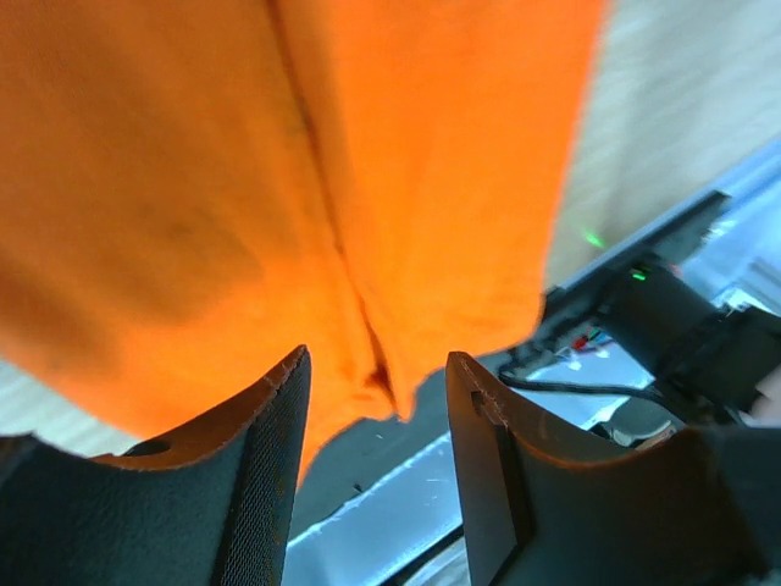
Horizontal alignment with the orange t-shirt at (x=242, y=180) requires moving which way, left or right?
left
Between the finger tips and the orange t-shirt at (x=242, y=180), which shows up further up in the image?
the orange t-shirt at (x=242, y=180)
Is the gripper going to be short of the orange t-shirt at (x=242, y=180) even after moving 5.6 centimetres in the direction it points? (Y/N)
N
